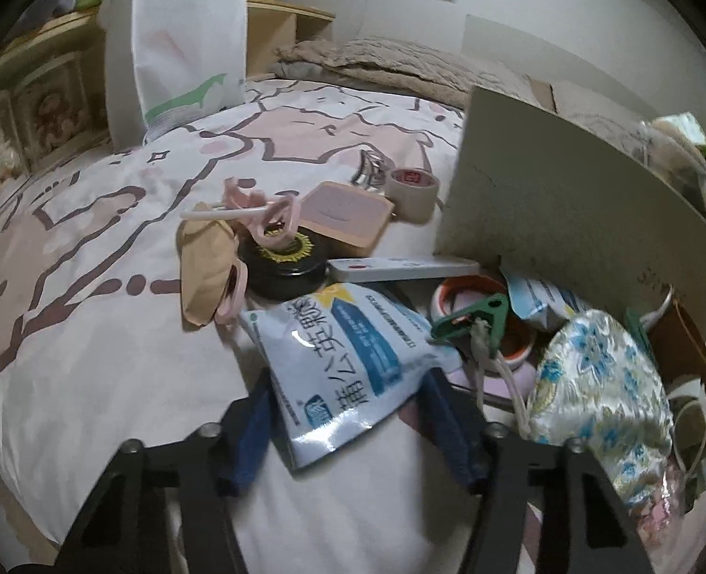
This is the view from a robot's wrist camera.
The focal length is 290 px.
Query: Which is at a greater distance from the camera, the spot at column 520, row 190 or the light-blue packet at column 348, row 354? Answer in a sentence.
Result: Of the pair the spot at column 520, row 190 and the light-blue packet at column 348, row 354, the one farther out is the spot at column 520, row 190.
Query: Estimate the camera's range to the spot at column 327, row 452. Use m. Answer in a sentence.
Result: Along the camera's viewing axis, the spot at column 327, row 452 is 0.087m out.
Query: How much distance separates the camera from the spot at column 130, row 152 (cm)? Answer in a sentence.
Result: Looking through the camera, the spot at column 130, row 152 is about 27.8cm away.
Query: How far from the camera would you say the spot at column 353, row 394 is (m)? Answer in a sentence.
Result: The distance from the camera to the spot at column 353, row 394 is 0.099m.
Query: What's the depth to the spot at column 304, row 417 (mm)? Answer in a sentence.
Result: The camera sees the spot at column 304, row 417 at a depth of 92mm.
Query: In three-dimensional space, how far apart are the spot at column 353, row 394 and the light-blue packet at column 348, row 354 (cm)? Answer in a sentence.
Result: The distance separating the spot at column 353, row 394 and the light-blue packet at column 348, row 354 is roughly 1.5cm.
